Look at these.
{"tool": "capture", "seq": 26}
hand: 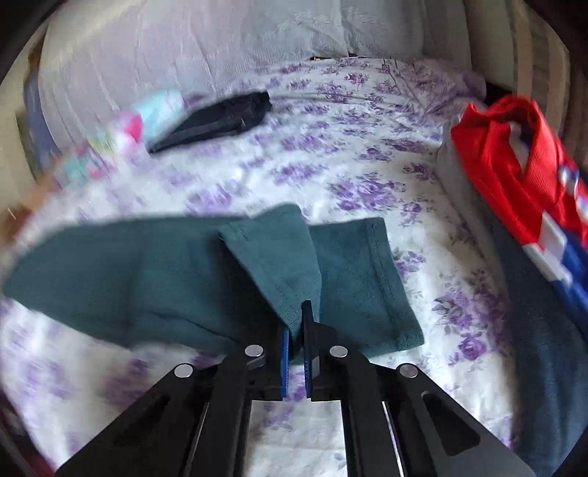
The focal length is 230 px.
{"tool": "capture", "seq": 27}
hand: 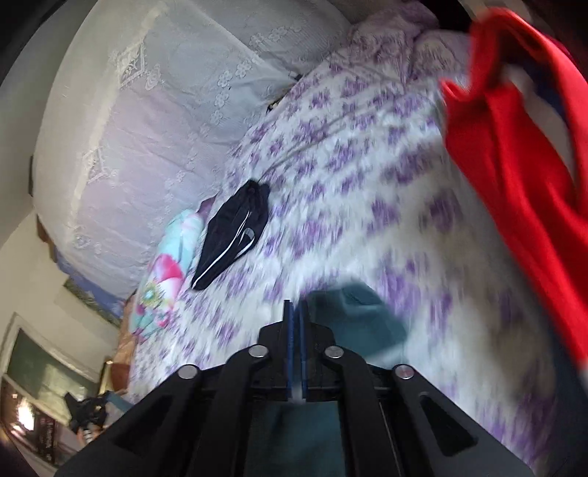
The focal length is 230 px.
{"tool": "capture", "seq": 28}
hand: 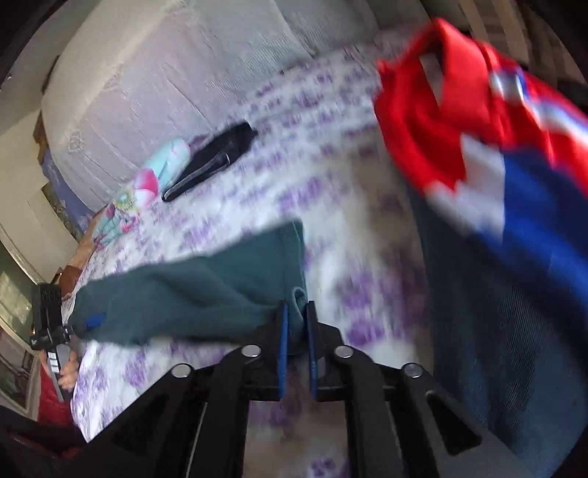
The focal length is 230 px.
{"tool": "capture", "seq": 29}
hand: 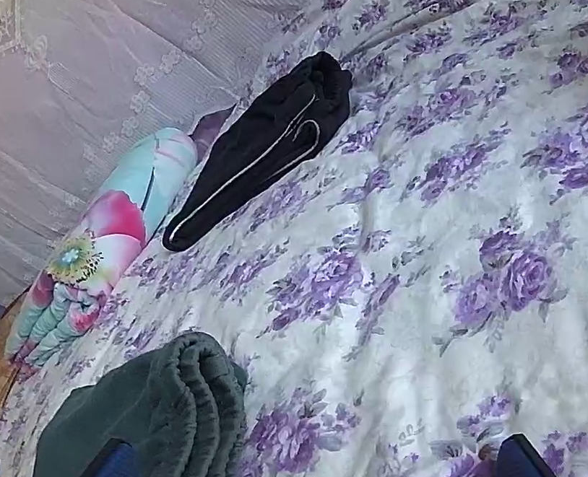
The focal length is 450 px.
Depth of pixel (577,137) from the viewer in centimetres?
17.4 cm

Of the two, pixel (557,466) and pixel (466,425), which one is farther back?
Pixel (466,425)

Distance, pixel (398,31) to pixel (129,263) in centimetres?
49.4 cm

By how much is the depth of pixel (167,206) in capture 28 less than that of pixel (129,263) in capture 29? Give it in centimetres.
13.4 cm

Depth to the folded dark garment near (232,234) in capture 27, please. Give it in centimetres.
43.4 cm

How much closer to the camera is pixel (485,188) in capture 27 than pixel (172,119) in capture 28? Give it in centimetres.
61.7 cm

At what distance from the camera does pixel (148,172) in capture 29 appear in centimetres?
75.0 cm

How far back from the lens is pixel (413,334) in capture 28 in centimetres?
9.2 cm

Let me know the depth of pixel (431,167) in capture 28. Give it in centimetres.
9.8 cm

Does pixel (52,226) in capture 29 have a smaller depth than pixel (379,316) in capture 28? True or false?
False

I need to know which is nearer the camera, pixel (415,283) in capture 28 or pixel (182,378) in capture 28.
Pixel (182,378) in capture 28

